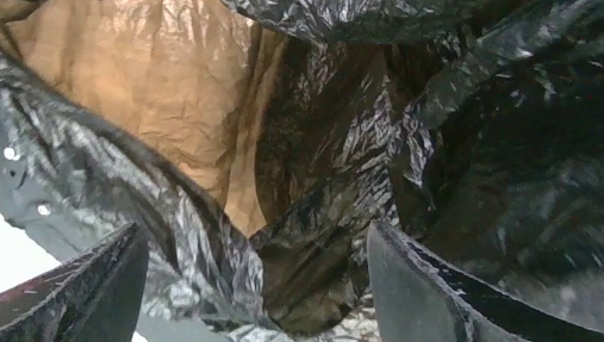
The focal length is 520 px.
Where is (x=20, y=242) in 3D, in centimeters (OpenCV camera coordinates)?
(-24.7, 6.3, 43.7)

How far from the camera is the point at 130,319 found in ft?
0.409

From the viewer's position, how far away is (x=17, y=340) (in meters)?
0.068

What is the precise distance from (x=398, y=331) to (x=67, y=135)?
5.43 inches

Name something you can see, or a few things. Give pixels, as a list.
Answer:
- crinkled bag (480,13)

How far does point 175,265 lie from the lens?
0.194m

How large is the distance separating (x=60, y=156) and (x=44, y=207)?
259mm

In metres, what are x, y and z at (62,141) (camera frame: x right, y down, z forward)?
(-0.090, -0.011, 0.186)

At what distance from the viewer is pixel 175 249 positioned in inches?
7.59

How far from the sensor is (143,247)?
13.8cm

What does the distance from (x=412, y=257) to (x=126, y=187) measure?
0.386ft

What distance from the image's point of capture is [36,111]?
18.4 centimetres

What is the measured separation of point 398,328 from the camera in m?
0.115

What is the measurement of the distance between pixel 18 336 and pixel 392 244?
0.082 m

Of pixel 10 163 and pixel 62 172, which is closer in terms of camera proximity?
pixel 62 172

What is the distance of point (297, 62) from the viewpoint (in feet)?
1.033

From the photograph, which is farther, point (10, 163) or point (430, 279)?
point (10, 163)
